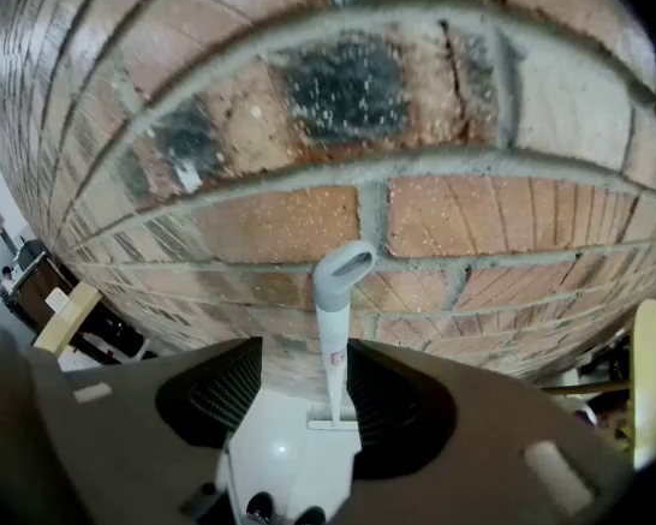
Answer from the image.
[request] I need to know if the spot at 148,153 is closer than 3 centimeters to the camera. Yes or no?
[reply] no
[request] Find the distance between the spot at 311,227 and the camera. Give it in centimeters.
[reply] around 9.7 centimeters
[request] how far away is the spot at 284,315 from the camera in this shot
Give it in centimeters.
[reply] around 17.7 centimeters
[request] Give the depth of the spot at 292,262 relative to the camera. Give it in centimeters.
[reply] around 11.9 centimeters
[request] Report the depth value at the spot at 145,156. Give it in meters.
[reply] around 0.069 meters
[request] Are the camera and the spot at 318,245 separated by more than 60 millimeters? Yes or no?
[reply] yes
